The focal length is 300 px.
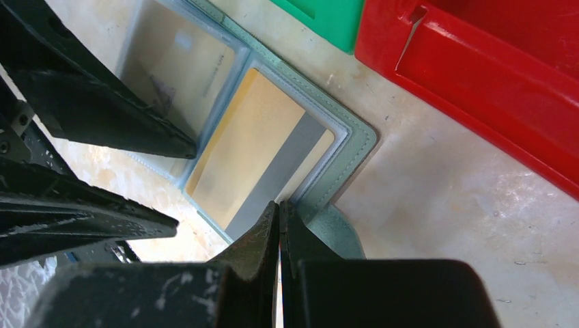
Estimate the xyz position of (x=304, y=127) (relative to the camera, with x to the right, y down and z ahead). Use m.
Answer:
(0.007, -0.018, 0.142)

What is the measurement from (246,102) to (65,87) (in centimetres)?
8.2

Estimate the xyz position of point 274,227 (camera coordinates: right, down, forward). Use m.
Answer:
(-0.006, 0.023, 0.108)

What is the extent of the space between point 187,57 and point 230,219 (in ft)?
0.318

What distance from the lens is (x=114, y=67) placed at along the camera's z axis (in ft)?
0.664

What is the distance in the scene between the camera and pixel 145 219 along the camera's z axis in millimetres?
126

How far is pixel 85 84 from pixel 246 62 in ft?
0.242

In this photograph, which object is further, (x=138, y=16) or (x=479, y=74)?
(x=138, y=16)

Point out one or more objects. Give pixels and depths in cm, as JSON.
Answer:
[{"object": "card holder", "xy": [351, 137], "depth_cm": 13.3}]

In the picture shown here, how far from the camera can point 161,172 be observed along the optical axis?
198 millimetres

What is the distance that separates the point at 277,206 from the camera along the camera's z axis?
13.3 cm

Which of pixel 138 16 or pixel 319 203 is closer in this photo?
pixel 319 203

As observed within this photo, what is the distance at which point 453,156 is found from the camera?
0.117m

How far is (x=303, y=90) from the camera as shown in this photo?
5.50 inches

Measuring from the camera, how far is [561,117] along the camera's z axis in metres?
0.070

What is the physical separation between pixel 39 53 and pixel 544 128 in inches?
7.00

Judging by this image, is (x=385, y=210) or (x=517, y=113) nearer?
(x=517, y=113)

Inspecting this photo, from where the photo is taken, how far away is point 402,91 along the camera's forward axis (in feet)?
0.400
